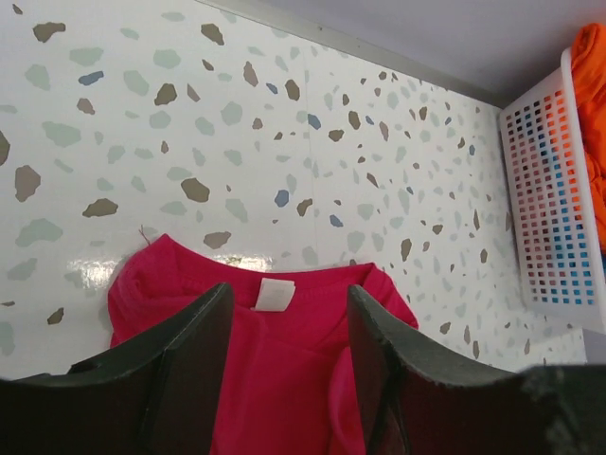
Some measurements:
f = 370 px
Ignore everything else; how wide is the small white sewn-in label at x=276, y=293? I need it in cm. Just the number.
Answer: 2.5
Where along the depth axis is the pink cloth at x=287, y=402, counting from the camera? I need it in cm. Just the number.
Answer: 27.4
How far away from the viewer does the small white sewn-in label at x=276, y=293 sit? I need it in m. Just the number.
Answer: 0.267
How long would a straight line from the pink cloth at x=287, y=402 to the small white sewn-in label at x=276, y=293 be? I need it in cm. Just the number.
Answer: 8.4
